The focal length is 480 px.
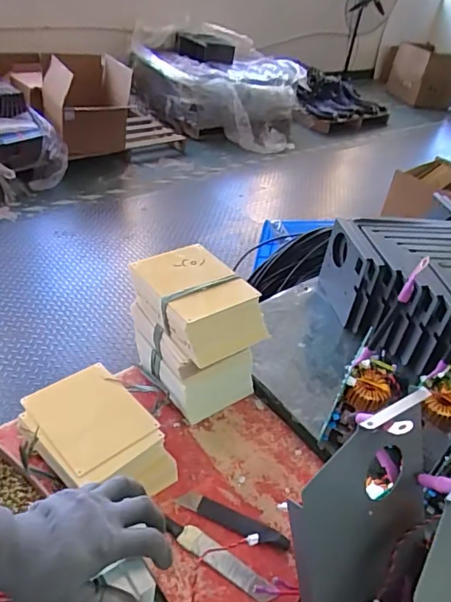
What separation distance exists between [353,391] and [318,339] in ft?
0.95

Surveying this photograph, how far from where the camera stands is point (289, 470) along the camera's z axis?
67.7 centimetres

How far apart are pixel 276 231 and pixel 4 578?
4.602ft

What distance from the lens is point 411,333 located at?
840 mm

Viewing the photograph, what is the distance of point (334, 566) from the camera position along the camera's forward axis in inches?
17.15

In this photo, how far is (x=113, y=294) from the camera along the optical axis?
2.30 m

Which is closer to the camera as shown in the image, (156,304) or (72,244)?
(156,304)

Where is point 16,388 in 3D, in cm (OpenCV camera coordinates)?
(-79.2, 33.1, 182.3)

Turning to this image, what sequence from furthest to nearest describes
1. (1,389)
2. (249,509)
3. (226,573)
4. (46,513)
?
(1,389) → (249,509) → (226,573) → (46,513)

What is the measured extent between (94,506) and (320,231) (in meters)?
1.18

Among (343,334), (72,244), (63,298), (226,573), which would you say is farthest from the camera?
(72,244)

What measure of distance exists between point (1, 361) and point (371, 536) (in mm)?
1747

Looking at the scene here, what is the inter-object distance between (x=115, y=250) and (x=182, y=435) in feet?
6.91

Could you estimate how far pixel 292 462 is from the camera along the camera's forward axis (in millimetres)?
689

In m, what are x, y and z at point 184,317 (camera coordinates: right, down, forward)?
(-0.051, 0.021, 0.608)

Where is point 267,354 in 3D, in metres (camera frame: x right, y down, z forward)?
(0.073, 0.094, 0.840)

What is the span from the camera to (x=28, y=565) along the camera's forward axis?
343 mm

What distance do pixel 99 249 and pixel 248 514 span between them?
2.24 metres

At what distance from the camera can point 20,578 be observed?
34.0 cm

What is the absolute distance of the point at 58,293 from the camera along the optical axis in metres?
2.30

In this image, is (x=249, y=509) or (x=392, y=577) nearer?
(x=392, y=577)

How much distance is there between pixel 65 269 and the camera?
2501mm

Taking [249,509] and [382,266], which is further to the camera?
[382,266]
